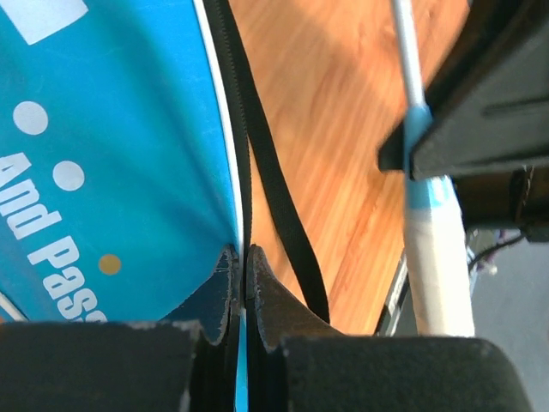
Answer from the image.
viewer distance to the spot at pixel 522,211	341 mm
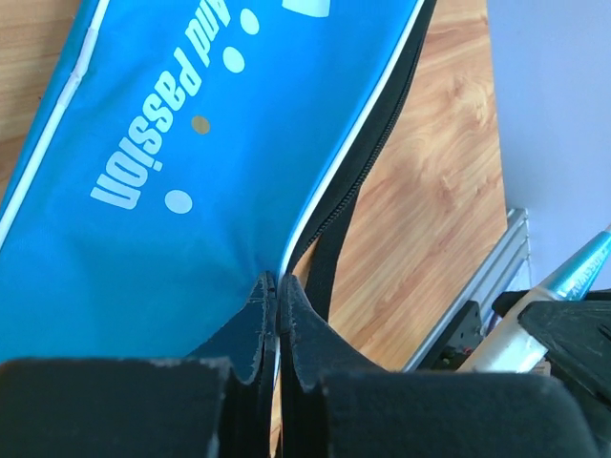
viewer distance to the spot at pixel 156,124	153 mm
